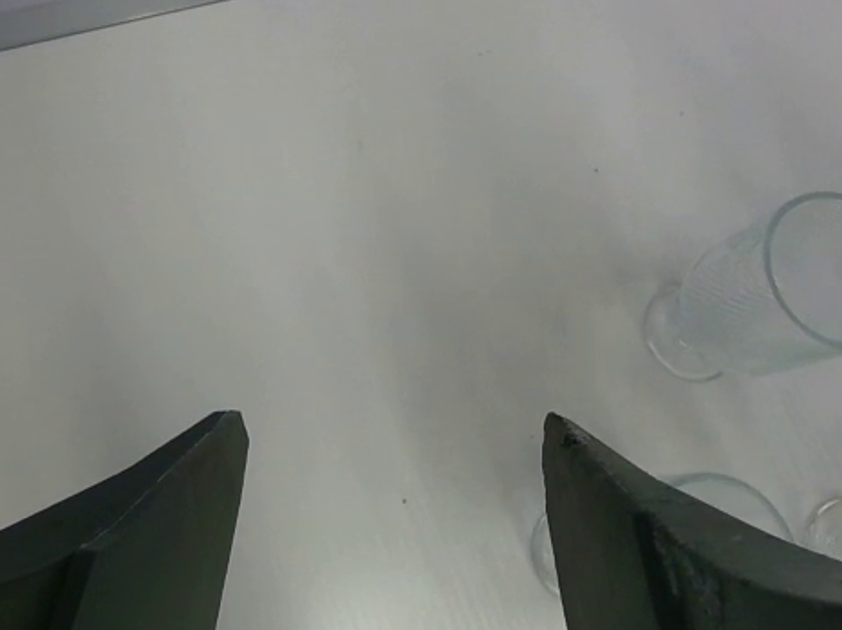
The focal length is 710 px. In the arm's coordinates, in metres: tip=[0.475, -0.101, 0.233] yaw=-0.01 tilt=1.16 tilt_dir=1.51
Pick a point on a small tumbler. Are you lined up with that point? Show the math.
Small tumbler: at (810, 286)
Spot straight below the gripper: (339, 504)
Offset right in the image ~ 0.219 m
Offset up in the image ~ 0.100 m
Image right, in the arm's axes = (cos(yaw), sin(yaw)) = (cos(-0.01), sin(-0.01)) = (1.000, -0.010)
Image up, in the arm's axes = (-sin(yaw), cos(yaw)) = (0.010, 1.000)
Move = offset right * image right + offset up * image up = 0.219 * (1.000, -0.010) + 0.100 * (0.010, 1.000) = (0.220, 0.098) m
Target = tip + move = (0.475, -0.101) + (0.220, 0.098) = (0.695, -0.003) m
Distance to move = sqrt(0.220**2 + 0.098**2) = 0.241 m
Lined up (within 0.02 m)? 0.241 >= 0.02, so no
